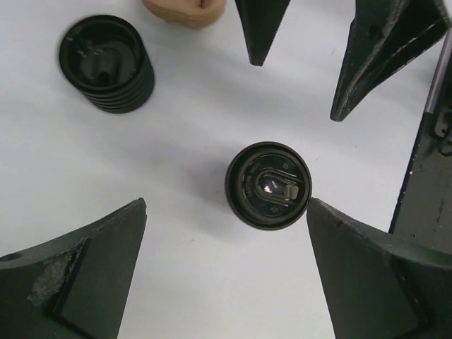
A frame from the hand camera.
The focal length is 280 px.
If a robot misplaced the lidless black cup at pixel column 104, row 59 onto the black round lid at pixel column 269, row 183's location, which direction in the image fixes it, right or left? left
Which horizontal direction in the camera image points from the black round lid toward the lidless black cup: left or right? left
